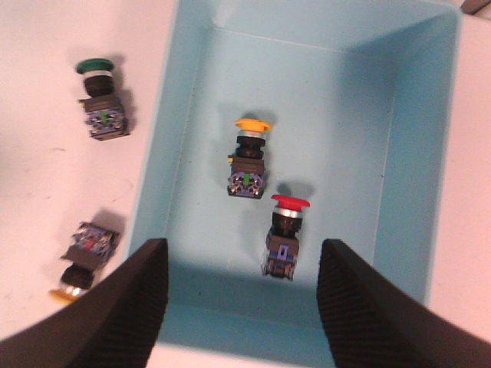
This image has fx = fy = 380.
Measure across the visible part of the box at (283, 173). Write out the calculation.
Physical size ≈ 23.2 cm
Edges: (148, 159), (439, 191)
Apparent size = sqrt((439 - 148)^2 + (191 - 159)^2) = 293 px
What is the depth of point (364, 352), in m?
0.082
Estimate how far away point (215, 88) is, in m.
0.407
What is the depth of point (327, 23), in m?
0.363
